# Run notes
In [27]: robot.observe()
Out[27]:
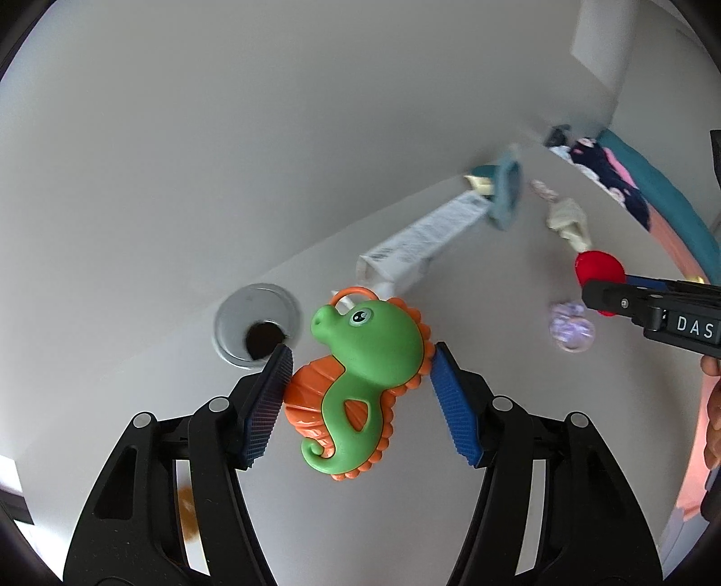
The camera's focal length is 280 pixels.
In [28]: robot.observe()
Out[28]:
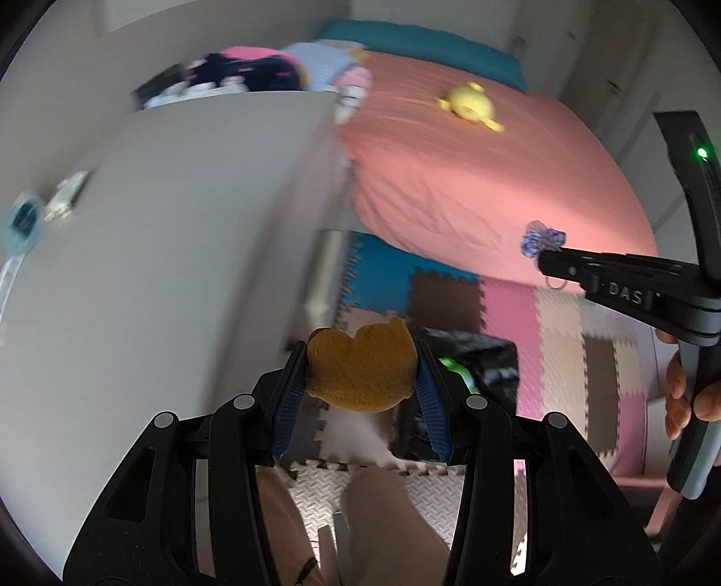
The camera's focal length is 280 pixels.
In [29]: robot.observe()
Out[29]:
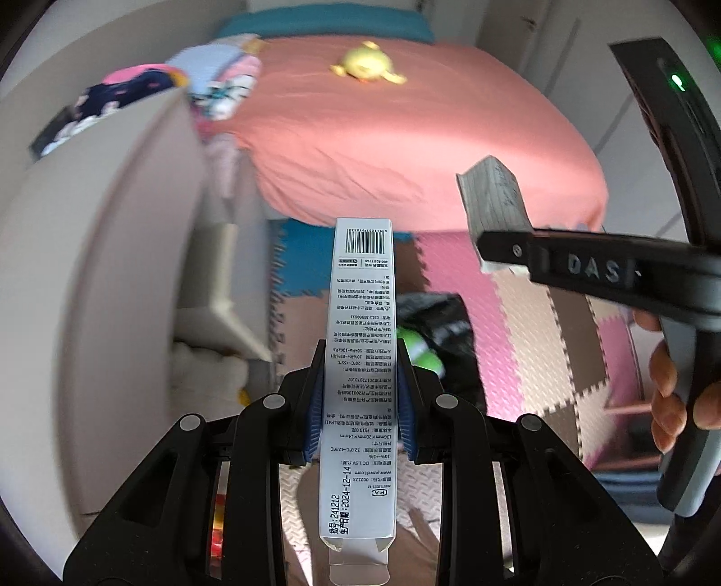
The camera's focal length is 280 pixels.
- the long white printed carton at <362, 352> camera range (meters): 0.106
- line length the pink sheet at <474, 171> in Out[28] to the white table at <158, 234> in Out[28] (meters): 0.808
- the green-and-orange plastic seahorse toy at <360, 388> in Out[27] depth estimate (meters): 0.097
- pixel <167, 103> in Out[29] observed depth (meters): 0.228
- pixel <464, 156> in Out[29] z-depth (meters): 0.753
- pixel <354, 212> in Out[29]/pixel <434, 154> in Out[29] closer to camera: pixel <434, 154> in Out[29]
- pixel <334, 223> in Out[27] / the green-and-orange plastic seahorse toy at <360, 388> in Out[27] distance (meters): 0.163
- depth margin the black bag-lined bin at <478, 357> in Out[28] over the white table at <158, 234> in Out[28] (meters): 0.549
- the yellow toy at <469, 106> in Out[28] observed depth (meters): 0.821
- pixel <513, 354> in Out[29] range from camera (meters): 0.884
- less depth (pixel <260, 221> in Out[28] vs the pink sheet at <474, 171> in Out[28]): pixel <260, 221> in Out[28]
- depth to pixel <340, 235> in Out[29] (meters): 0.127
